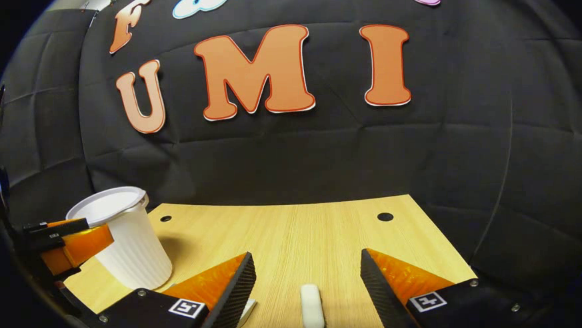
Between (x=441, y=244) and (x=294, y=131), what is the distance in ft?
1.704

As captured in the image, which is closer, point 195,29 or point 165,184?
point 195,29

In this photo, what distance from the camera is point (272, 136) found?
60.0cm

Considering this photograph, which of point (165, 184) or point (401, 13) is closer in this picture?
point (401, 13)

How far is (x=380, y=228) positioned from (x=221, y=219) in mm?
457

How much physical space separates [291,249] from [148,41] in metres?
0.843

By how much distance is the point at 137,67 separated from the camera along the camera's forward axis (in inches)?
20.32

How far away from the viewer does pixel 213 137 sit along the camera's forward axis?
0.608 m

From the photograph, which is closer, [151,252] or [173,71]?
[151,252]

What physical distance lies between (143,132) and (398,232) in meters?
0.863

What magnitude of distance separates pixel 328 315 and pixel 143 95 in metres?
0.834

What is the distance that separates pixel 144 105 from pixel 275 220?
23.98 inches

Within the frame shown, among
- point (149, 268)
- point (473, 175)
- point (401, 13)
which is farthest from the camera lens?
point (473, 175)

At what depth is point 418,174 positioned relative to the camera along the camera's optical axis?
2.054 feet

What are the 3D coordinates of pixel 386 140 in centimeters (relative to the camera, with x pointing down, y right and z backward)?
(-7.8, 28.5, -59.2)

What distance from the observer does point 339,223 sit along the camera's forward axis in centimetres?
55.4

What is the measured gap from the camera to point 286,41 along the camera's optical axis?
0.491 m

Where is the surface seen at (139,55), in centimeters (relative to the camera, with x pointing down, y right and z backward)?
(-41.5, -52.5, -49.9)

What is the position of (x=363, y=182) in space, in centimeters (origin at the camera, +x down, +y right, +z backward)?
(6.8, 22.7, -64.6)

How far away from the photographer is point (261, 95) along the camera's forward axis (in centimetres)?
55.2

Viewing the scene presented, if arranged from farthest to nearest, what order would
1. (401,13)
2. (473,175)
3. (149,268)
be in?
1. (473,175)
2. (401,13)
3. (149,268)

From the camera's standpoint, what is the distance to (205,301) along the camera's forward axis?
0.081m

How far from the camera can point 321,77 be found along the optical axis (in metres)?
0.533
